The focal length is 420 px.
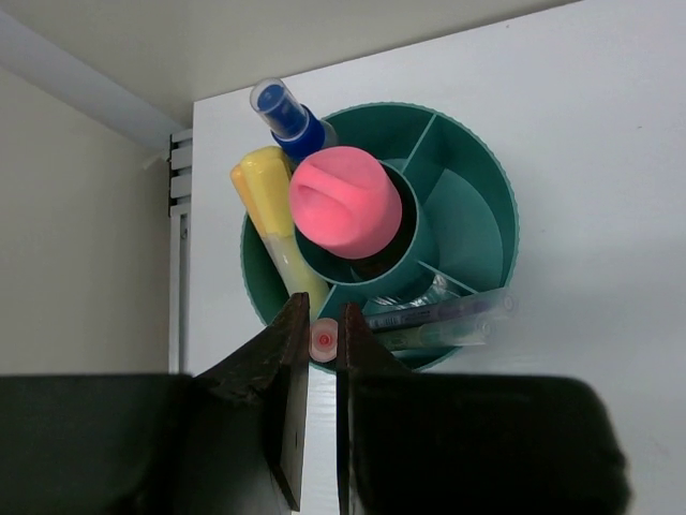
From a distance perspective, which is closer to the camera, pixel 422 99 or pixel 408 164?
pixel 408 164

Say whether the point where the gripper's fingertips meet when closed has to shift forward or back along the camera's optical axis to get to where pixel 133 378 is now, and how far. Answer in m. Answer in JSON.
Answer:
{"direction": "back", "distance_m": 0.116}

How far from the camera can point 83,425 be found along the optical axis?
31 mm

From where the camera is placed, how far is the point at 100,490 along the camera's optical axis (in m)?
0.029

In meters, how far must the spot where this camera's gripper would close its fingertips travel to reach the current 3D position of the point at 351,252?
0.033

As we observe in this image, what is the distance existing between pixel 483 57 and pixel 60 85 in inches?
12.80

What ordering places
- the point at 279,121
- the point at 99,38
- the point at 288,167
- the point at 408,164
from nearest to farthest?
the point at 279,121
the point at 288,167
the point at 408,164
the point at 99,38

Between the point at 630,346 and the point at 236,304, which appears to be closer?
the point at 630,346

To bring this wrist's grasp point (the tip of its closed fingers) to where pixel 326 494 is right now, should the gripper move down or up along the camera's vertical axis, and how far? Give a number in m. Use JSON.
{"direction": "down", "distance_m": 0.145}

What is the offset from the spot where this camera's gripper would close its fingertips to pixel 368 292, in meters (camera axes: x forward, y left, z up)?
(0.048, -0.018, 0.002)

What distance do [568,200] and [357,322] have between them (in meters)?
0.228

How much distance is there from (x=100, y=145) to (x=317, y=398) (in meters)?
0.274

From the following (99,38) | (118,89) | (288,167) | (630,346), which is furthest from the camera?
(118,89)

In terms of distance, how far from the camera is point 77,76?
0.333m

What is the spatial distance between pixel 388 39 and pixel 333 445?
0.311 meters

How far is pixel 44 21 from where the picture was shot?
0.295m

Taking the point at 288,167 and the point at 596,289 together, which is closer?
the point at 288,167

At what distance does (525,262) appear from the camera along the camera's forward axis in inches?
11.09

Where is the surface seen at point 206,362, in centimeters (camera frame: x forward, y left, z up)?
(33.8, 11.0, -8.1)

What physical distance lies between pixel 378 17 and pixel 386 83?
0.047m

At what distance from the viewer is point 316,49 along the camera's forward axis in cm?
33.9

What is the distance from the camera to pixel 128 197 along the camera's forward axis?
14.61 inches

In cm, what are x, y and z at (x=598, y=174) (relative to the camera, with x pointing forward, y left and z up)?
(27.8, -17.1, 5.8)

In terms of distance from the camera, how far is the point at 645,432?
9.59 inches

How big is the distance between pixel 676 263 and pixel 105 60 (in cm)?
43.6

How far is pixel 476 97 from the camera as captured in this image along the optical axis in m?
0.314

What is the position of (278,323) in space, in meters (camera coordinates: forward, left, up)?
(0.116, 0.018, -0.017)
